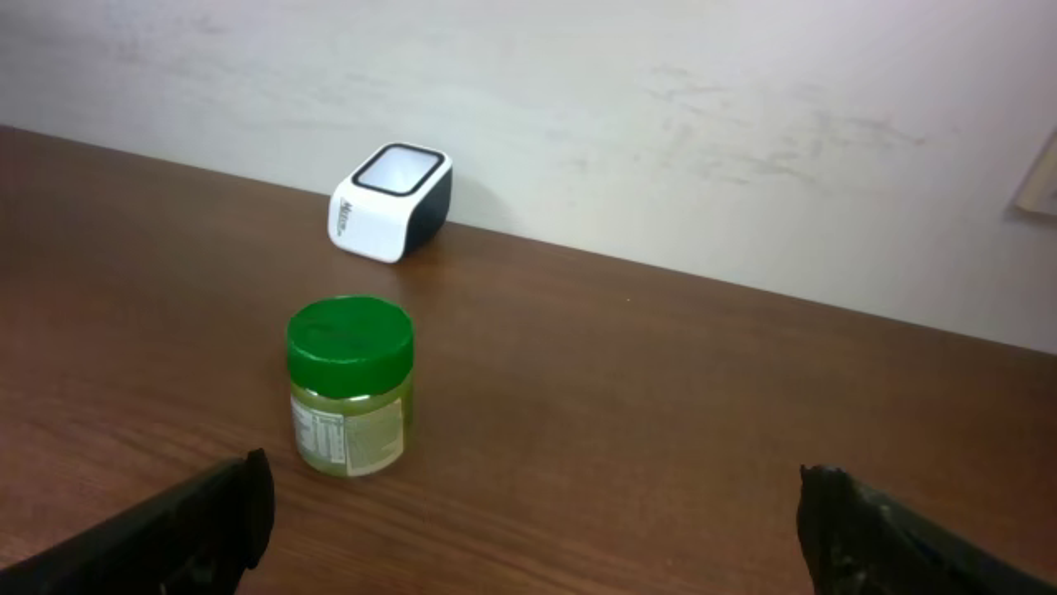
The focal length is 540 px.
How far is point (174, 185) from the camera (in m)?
0.638
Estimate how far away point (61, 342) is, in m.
0.369
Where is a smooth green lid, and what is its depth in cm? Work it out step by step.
Position in the image: (350, 333)
Edge pixels: (288, 347), (412, 347)
Apparent size = 412 - 288 = 124 px
True size ≈ 6.1 cm
Distance from the camera = focal length · true size / apparent size = 540 · 6.1 / 124 = 26.6 cm
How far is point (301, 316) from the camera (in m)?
0.287
